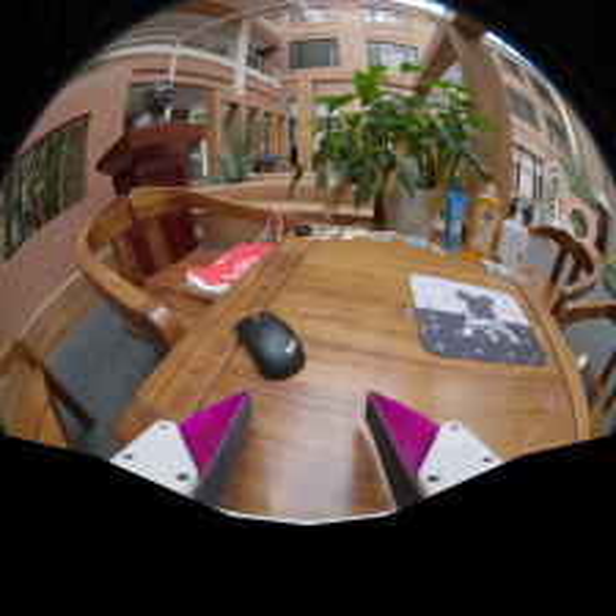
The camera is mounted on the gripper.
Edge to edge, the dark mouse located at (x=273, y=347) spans fifty-one millimetres.
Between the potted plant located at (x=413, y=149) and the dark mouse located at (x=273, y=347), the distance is one thousand eighty-five millimetres.
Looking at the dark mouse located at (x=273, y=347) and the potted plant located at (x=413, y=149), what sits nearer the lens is the dark mouse.
